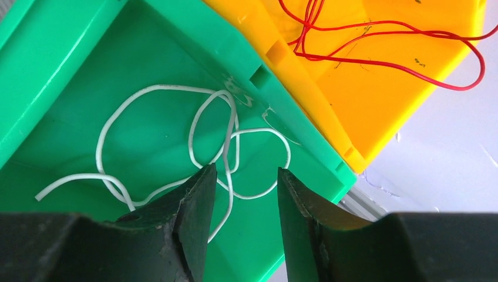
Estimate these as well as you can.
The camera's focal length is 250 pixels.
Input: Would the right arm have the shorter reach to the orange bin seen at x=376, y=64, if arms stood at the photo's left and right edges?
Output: Yes.
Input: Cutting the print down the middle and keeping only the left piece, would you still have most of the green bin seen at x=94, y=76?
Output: Yes.
